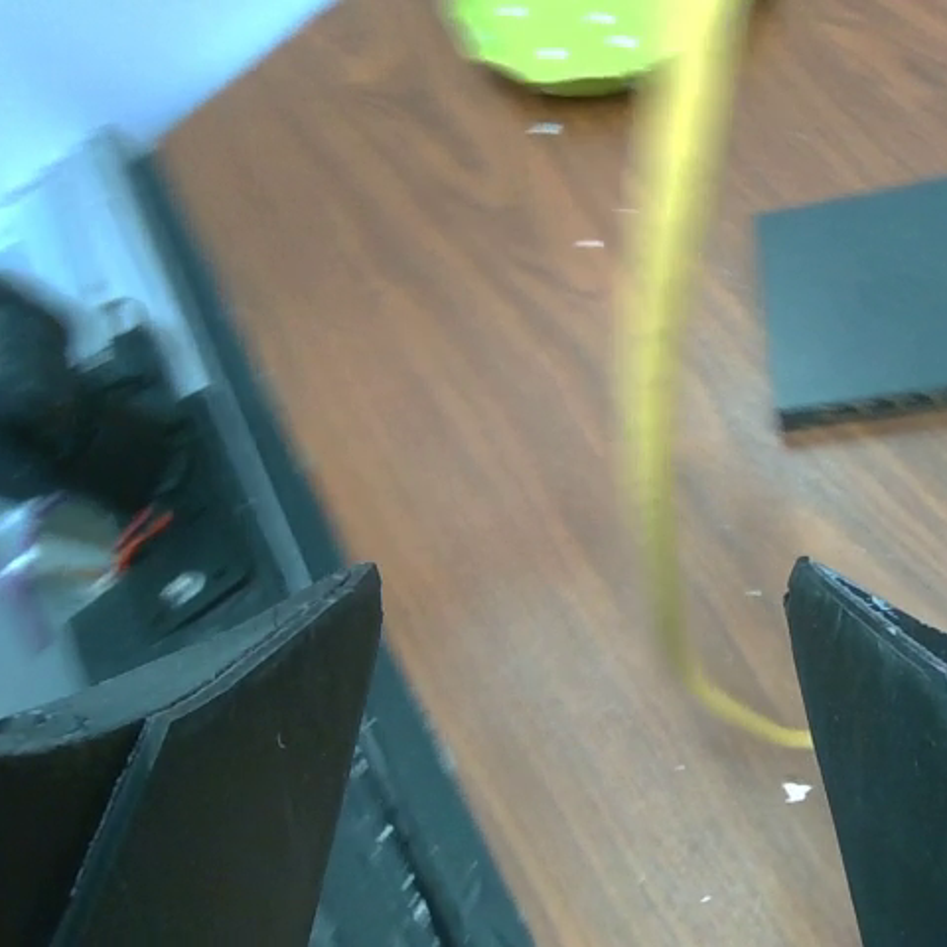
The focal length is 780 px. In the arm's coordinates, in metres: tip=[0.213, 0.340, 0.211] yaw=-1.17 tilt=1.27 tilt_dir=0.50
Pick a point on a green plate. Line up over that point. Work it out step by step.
Green plate: pixel (565, 48)
Where the gripper would land: (723, 693)
Gap right in the image ≈ -0.066 m
Gap up in the image ≈ 0.361 m
Image right, in the arm's axes = (cos(yaw), sin(yaw)) = (cos(-1.17), sin(-1.17)) = (0.390, -0.921)
Image up, in the arm's axes = (-sin(yaw), cos(yaw)) = (0.921, 0.390)
Move = gap right · image right + gap up · image up = -0.066 · (0.390, -0.921) + 0.361 · (0.921, 0.390) = (0.307, 0.202) m
New position = tip + move = (0.213, 0.340) + (0.307, 0.202) = (0.520, 0.542) m
Distance to move = √(0.307² + 0.202²) = 0.367 m
Lined up already (within 0.02 m)? 0.367 ≥ 0.02, so no
